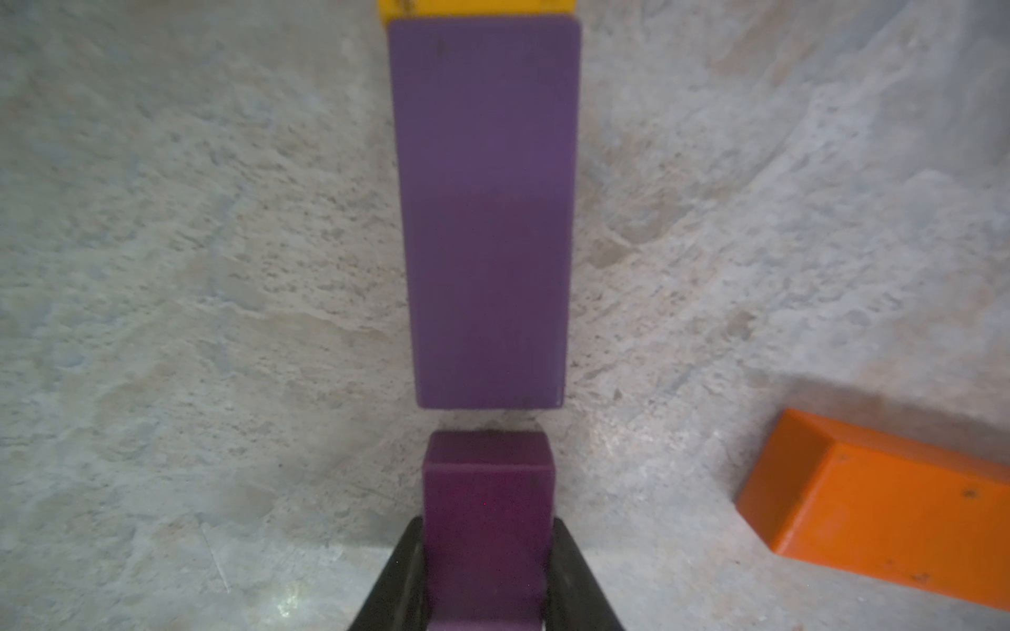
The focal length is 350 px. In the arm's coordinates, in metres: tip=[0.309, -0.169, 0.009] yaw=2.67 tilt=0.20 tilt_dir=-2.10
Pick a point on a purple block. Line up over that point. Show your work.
Purple block: at (489, 471)
Where the gripper would land: (491, 531)
Error right in the image ≈ -0.001 m
Error up in the image ≈ 0.026 m
Image right, in the arm's axes = (cos(yaw), sin(yaw)) = (cos(2.67), sin(2.67)) = (-0.891, 0.454)
Image up, in the arm's axes = (-sin(yaw), cos(yaw)) = (-0.454, -0.891)
Move = error right * image right + error up * image up = -0.001 * (-0.891, 0.454) + 0.026 * (-0.454, -0.891) = (-0.011, -0.024) m
Goal = tip + move = (0.309, -0.169) + (-0.011, -0.024) = (0.298, -0.193) m
Length of the move = sqrt((-0.011)^2 + (-0.024)^2) = 0.026 m
Lined up to begin with (within 0.02 m)? 0.026 >= 0.02, so no
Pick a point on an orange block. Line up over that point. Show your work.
Orange block: at (860, 500)
Where the gripper would land: (491, 531)
Error right in the image ≈ 0.079 m
Error up in the image ≈ 0.021 m
Image right, in the arm's axes = (cos(yaw), sin(yaw)) = (cos(2.67), sin(2.67)) = (-0.891, 0.454)
Image up, in the arm's axes = (-sin(yaw), cos(yaw)) = (-0.454, -0.891)
Move = error right * image right + error up * image up = 0.079 * (-0.891, 0.454) + 0.021 * (-0.454, -0.891) = (-0.080, 0.017) m
Goal = tip + move = (0.309, -0.169) + (-0.080, 0.017) = (0.229, -0.152) m
Length of the move = sqrt((-0.080)^2 + 0.017^2) = 0.082 m
Lined up to begin with (within 0.02 m)? 0.082 >= 0.02, so no
